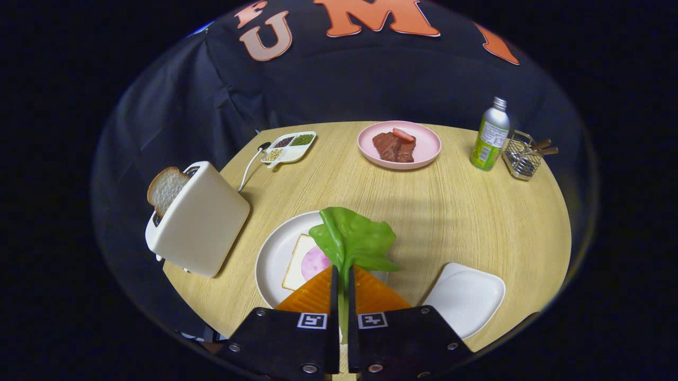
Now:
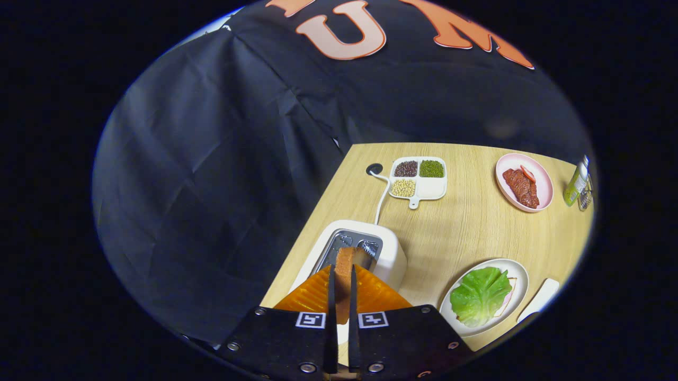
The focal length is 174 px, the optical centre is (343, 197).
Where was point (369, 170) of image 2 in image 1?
[261, 147]
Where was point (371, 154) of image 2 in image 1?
[269, 135]
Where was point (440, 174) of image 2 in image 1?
[307, 143]
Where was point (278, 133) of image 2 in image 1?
[209, 122]
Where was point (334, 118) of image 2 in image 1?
[255, 109]
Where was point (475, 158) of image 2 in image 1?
[352, 129]
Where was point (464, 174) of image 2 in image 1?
[333, 142]
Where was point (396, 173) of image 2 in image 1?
[275, 146]
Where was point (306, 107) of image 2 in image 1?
[235, 101]
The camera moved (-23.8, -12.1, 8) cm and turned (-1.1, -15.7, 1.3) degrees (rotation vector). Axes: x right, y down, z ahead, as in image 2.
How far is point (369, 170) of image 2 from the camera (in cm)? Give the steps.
Same point in image 1: (261, 147)
Lens distortion: too large to triangulate
Depth ≈ 56.0 cm
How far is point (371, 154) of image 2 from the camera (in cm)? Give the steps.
Same point in image 1: (269, 135)
Lens distortion: too large to triangulate
Depth ≈ 61.9 cm
